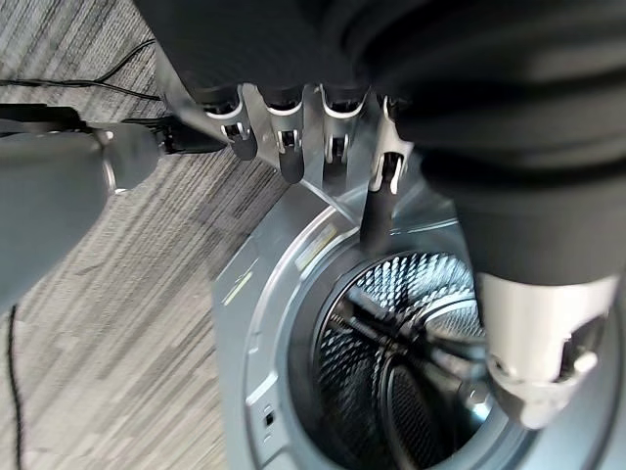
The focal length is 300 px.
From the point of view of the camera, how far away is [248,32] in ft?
0.20

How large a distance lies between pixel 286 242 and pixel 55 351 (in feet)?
2.35

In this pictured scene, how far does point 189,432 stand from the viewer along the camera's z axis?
1124 millimetres

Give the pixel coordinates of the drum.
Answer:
[391, 333]

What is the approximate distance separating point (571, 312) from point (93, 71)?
68.0 cm

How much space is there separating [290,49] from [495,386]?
9.6cm

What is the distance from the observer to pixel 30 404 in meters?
0.85

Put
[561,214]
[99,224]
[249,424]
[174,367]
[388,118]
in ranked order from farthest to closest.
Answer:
[174,367]
[99,224]
[249,424]
[388,118]
[561,214]

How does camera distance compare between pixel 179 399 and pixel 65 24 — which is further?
pixel 179 399

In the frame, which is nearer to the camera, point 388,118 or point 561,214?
point 561,214

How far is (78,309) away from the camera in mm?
747

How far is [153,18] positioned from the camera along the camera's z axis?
62 mm

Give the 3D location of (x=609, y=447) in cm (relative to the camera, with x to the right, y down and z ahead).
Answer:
(18.7, 12.6, 19.3)

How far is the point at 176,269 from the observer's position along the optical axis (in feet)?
2.47

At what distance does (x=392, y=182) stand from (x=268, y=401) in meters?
0.39

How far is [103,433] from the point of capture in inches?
38.96

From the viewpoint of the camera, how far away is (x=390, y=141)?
14.6 centimetres

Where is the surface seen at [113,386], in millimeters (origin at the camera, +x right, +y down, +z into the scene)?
(-608, 394, 904)
